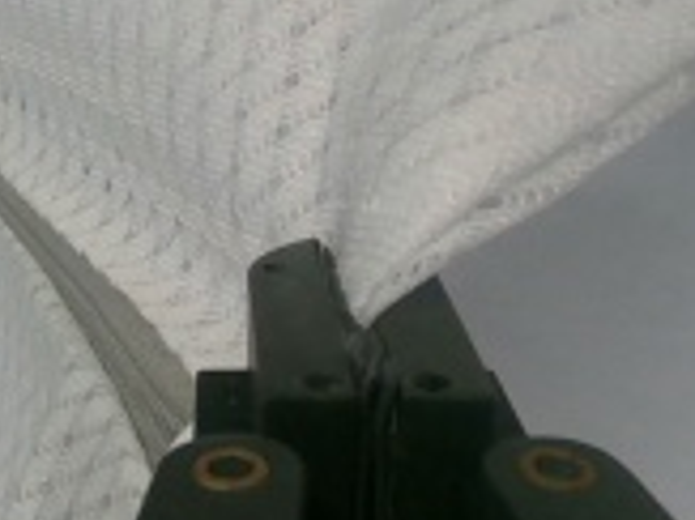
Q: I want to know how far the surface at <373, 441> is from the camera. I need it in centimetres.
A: Approximately 8.3 cm.
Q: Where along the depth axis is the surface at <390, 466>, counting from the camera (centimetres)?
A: Looks like 8.0 cm.
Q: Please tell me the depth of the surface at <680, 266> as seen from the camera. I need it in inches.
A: About 6.4 in from the camera.
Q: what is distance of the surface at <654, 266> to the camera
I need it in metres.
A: The depth is 0.163 m.
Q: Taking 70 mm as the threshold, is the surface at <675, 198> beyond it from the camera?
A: yep
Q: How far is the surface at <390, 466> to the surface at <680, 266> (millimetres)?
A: The distance is about 98 mm.
